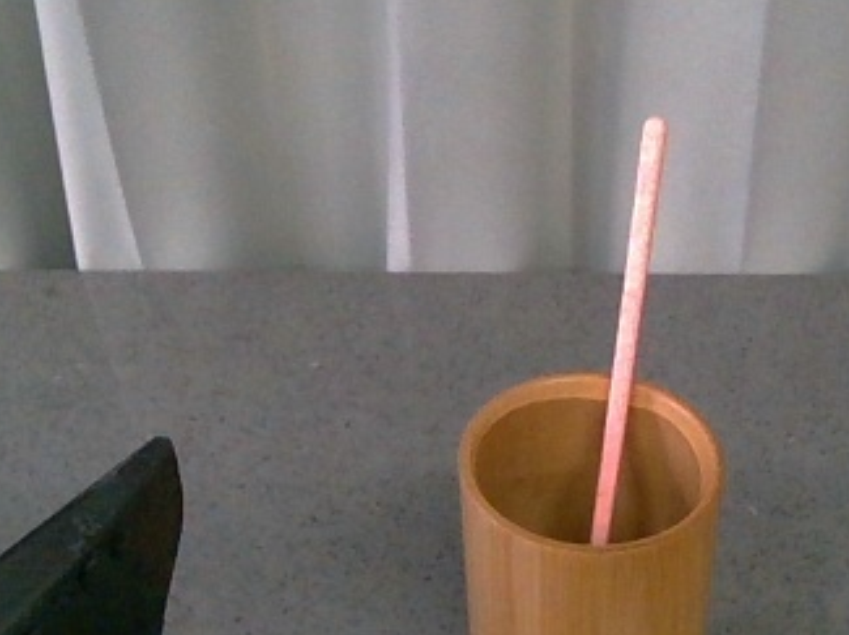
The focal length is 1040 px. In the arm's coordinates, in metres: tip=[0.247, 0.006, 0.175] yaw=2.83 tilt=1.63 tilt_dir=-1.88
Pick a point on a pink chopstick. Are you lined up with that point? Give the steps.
Pink chopstick: pixel (649, 171)
Going straight down, the gripper lands: below the image
Error right in the image ≈ 0.038 m
Error up in the image ≈ 0.238 m
Image right, in the arm's axes = (cos(yaw), sin(yaw)) = (cos(2.83), sin(2.83)) = (-0.952, 0.307)
Image up, in the arm's axes = (-sin(yaw), cos(yaw)) = (-0.307, -0.952)
Move = error right × image right + error up × image up = 0.038 × (-0.952, 0.307) + 0.238 × (-0.307, -0.952) = (-0.109, -0.215) m
Target = tip + move = (0.247, 0.006) + (-0.109, -0.215) = (0.138, -0.209) m
Length of the move = √((-0.109)² + (-0.215)²) = 0.241 m
Lined up (within 0.02 m)? 0.241 ≥ 0.02, so no
